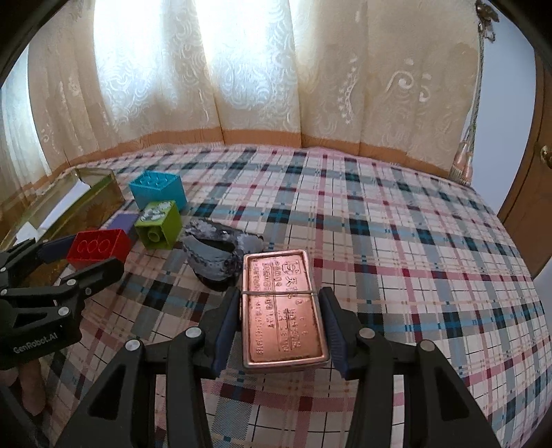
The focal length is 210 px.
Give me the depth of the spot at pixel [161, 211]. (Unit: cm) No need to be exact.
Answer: 17 cm
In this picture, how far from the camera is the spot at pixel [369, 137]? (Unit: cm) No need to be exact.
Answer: 31 cm
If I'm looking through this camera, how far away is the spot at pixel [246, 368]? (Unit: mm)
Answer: 84 mm
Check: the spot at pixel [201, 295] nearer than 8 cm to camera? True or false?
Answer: false
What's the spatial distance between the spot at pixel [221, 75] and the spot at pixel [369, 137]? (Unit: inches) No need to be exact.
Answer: 11 in
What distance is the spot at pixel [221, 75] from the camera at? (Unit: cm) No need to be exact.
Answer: 27 cm
